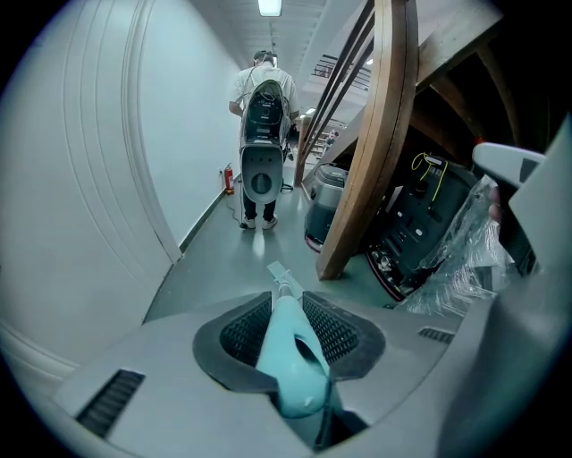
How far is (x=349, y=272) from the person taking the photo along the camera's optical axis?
4.063ft

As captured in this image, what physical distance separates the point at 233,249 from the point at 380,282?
153.0 centimetres

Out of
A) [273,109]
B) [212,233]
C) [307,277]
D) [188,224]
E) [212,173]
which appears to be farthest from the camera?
[212,173]

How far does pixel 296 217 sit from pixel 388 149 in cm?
151.1

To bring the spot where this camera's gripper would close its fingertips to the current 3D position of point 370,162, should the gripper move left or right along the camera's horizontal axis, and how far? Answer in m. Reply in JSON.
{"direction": "right", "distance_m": 0.397}

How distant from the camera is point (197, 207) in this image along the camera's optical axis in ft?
4.857

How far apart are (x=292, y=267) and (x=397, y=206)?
1.151 m

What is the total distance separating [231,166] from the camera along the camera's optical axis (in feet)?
8.329

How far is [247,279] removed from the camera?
108.7 cm

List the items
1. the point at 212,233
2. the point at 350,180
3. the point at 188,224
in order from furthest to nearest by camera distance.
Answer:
the point at 212,233 > the point at 188,224 > the point at 350,180

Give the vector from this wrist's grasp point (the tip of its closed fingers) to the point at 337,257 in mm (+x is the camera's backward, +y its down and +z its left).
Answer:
(-842, 165, -372)

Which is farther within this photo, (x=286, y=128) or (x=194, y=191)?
(x=194, y=191)

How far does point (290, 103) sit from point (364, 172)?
0.875 meters

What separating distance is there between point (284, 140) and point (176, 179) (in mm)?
1041

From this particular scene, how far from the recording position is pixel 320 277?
1.134 metres

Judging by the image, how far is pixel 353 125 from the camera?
92.9 centimetres

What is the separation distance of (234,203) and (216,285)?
146.4 cm

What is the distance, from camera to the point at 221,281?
103.1 centimetres

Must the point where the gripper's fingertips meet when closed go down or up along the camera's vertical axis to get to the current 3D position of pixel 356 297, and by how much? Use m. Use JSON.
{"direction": "down", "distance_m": 0.554}

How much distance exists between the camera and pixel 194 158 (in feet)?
4.039

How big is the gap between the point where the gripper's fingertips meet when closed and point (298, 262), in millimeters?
1225

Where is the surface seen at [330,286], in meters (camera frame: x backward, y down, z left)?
(-1.104, 0.521, -0.389)

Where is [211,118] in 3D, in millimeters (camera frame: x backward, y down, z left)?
(-1352, -1438, 982)

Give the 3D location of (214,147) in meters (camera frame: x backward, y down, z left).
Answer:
(-1.628, -1.153, 1.029)

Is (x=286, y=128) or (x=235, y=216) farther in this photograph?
(x=235, y=216)

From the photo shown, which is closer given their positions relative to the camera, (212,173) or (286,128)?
(286,128)

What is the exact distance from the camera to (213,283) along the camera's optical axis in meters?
1.006
